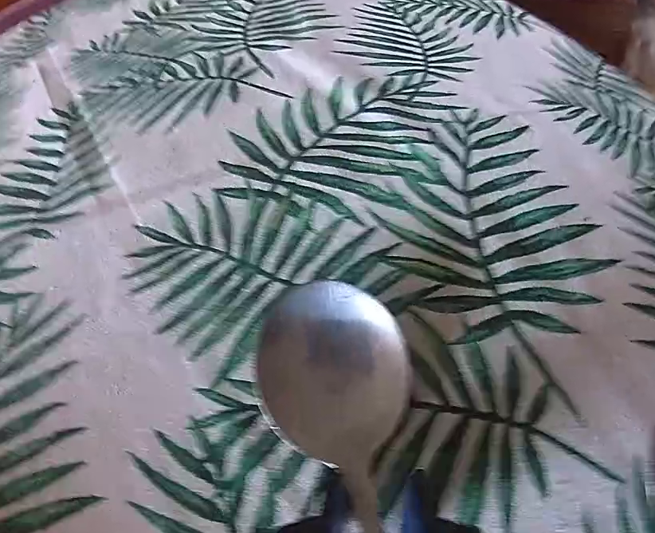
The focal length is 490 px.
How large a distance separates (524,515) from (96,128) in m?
0.25

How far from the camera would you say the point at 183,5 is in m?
0.32

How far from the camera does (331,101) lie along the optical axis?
0.23 metres

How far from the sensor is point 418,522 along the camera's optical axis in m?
0.09

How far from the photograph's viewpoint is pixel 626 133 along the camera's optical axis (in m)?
0.22

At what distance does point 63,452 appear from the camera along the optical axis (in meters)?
0.13

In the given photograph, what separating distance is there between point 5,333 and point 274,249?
107 mm

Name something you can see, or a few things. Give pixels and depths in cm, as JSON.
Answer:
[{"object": "large serving spoon", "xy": [333, 370], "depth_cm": 13.0}, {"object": "tablecloth", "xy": [57, 316], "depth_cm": 15.8}]

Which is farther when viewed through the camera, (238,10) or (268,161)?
(238,10)

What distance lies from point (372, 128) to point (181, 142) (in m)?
0.09

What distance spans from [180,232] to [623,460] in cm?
17.1

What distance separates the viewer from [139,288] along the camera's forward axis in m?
0.16

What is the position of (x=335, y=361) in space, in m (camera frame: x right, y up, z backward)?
(0.002, -0.026, -0.130)

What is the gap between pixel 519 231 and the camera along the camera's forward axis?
17.6 centimetres

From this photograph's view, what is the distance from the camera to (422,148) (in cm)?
20.3

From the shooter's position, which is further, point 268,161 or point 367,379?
point 268,161

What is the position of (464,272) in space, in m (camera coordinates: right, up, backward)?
(0.047, -0.001, -0.164)

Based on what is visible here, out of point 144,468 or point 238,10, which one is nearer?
point 144,468
